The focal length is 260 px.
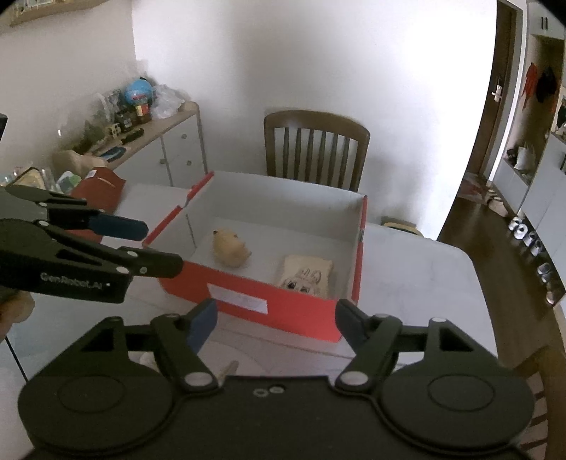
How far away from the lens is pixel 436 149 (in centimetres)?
95.5

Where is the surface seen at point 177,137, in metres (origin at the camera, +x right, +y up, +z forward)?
(-0.429, 0.446, 1.011)

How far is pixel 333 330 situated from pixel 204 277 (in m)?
0.17

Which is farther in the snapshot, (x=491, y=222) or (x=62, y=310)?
(x=491, y=222)

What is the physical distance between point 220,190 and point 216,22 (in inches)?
35.55

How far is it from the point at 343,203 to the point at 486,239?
76.98 inches

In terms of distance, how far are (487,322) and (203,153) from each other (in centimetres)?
134.3

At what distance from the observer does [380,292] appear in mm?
395

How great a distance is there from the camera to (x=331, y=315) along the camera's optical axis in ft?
0.92

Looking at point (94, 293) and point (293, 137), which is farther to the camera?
point (293, 137)

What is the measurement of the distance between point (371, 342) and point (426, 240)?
490mm

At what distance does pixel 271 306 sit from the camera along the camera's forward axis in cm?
30.8

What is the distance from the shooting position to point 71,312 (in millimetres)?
350

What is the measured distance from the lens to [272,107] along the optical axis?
1.04 meters

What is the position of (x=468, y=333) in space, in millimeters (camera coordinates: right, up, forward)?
(307, -147, 323)

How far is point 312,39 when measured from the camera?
2.610ft

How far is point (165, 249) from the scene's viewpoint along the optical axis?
368 mm

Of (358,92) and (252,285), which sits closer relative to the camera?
(252,285)

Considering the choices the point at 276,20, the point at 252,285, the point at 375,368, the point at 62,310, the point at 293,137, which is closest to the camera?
the point at 375,368

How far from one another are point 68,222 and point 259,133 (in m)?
1.11

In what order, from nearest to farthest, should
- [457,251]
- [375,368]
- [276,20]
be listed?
[375,368]
[457,251]
[276,20]

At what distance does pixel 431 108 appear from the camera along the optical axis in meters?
0.84

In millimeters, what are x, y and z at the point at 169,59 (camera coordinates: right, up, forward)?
(-513, 863, 951)
